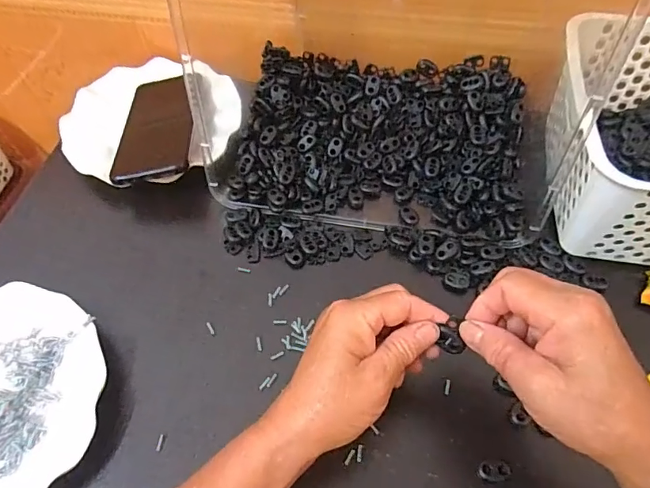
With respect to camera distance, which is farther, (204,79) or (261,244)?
(204,79)

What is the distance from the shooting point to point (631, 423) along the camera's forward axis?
0.215m

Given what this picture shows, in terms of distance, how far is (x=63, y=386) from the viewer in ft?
1.152

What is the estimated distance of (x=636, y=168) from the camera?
1.324 feet

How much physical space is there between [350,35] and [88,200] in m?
0.305

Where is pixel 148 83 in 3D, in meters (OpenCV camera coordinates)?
(-0.204, -0.185, 0.534)

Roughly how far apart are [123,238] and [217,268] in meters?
0.104

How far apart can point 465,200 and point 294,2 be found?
262 millimetres

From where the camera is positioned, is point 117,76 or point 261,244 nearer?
point 261,244

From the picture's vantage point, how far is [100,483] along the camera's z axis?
0.320 m

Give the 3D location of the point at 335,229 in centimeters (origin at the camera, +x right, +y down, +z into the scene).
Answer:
(0.9, -1.3, 42.9)

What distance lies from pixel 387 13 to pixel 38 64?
489 millimetres

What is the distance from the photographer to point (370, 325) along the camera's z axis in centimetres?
26.6

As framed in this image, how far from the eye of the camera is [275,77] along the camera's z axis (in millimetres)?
463

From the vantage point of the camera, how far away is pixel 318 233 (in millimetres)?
426

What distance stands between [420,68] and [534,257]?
211 mm

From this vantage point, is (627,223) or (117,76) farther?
(117,76)

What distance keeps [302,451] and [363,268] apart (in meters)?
0.190

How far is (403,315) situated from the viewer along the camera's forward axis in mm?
280

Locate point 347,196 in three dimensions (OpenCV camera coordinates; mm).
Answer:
(22, -45, 439)

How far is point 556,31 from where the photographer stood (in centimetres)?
41.0

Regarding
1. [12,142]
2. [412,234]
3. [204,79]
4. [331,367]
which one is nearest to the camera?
[331,367]

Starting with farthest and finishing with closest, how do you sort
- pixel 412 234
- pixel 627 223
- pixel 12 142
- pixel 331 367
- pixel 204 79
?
pixel 12 142
pixel 204 79
pixel 412 234
pixel 627 223
pixel 331 367
